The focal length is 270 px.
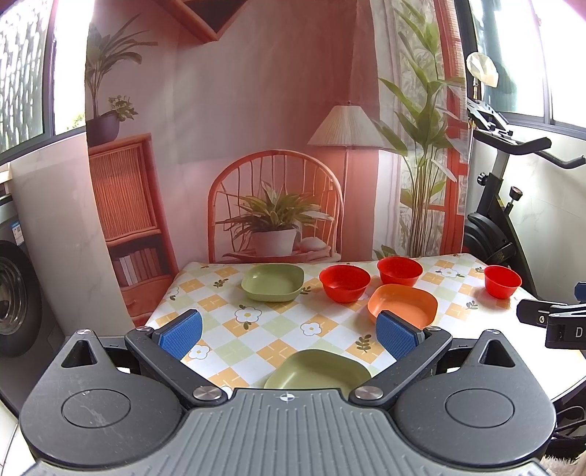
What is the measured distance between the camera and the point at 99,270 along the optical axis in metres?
1.081

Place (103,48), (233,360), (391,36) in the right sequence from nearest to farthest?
1. (233,360)
2. (103,48)
3. (391,36)

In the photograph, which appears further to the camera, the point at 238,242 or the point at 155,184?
the point at 238,242

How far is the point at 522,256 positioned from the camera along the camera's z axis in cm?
73.5

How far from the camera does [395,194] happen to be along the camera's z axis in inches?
34.25

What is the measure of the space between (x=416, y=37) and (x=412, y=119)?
0.317 m

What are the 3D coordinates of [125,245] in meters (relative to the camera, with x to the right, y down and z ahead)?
(-0.517, -0.005, 0.765)

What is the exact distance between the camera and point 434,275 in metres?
0.699

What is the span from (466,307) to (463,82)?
80.8cm

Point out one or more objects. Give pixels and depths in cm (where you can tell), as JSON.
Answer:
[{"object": "green plate", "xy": [273, 281], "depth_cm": 71.2}, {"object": "washing machine", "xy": [11, 293]}, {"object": "orange plate", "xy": [403, 305], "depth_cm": 58.4}, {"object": "printed backdrop", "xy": [275, 147], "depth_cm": 74.0}, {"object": "checked tablecloth", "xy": [256, 330], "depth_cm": 54.4}, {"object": "small red bowl", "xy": [503, 281]}]

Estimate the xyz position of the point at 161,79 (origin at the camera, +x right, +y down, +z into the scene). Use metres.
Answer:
(-0.347, -0.463, 0.593)

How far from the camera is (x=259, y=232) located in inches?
34.25

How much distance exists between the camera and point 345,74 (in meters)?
0.679

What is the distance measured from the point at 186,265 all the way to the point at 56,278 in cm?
89.3

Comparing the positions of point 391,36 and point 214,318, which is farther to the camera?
point 391,36

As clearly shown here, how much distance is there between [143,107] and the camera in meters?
0.613

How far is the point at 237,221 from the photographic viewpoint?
835 mm

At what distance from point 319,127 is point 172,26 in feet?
1.767
